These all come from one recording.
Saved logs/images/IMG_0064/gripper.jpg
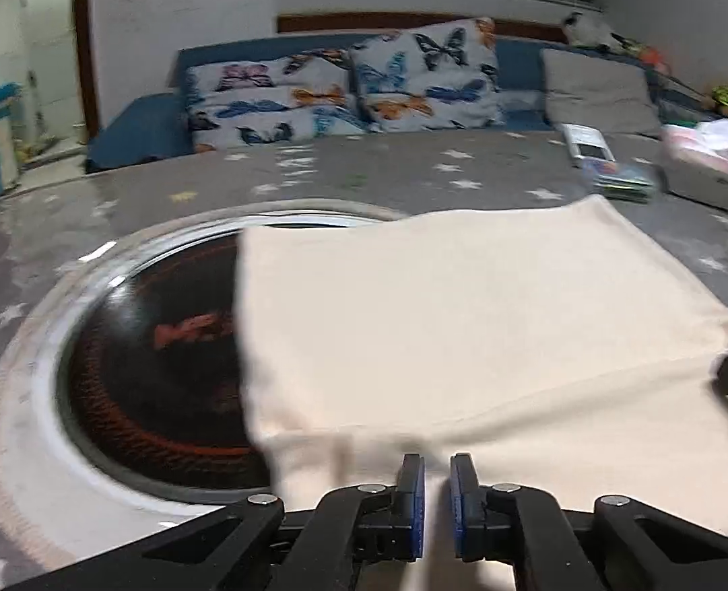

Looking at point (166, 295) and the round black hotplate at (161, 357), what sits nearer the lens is the round black hotplate at (161, 357).
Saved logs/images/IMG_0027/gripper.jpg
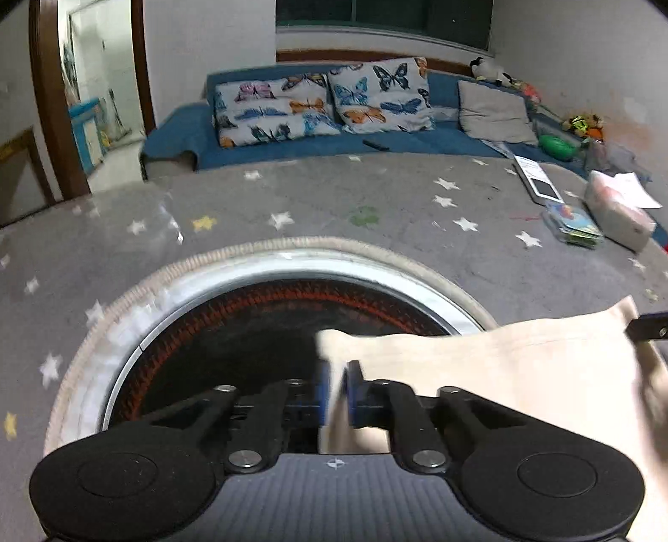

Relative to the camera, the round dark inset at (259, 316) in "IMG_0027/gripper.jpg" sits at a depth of 221mm.
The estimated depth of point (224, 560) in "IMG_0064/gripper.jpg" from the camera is 70mm.
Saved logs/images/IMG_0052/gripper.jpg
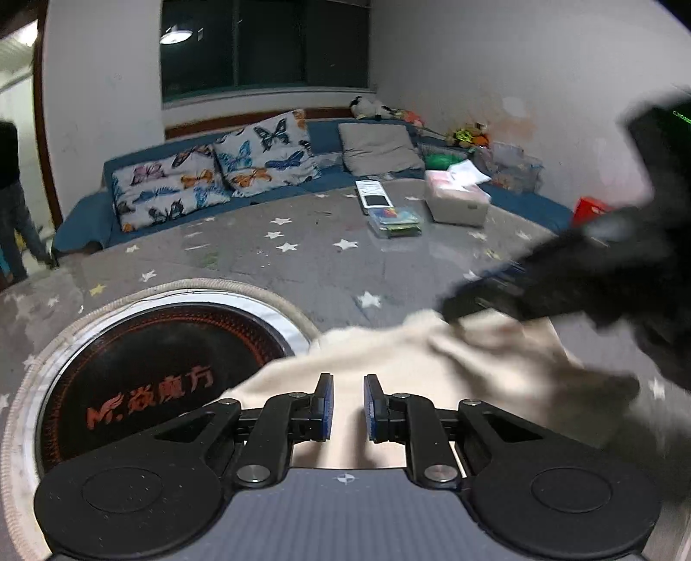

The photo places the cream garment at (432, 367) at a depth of 202mm.
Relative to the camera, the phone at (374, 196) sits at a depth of 517mm.
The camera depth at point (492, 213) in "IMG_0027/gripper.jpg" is 339mm.
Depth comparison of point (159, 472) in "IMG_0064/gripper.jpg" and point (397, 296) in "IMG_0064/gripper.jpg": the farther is point (397, 296) in "IMG_0064/gripper.jpg".
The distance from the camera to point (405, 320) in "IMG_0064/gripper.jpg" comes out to 257mm.
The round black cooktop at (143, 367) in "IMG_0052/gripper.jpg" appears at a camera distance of 223mm.
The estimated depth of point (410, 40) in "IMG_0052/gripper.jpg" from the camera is 2114mm.
